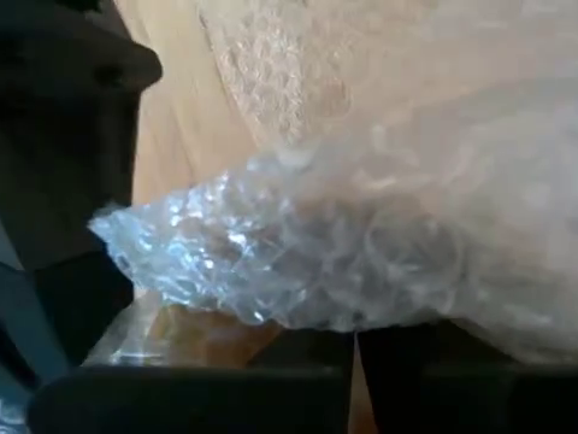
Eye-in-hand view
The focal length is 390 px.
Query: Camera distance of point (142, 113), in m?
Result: 0.210 m, roughly.
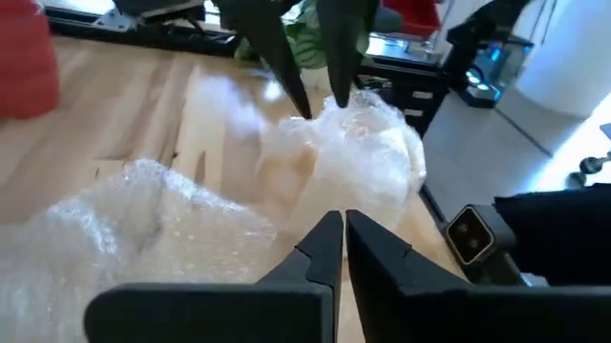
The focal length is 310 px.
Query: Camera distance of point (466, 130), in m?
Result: 2.128 m, roughly.
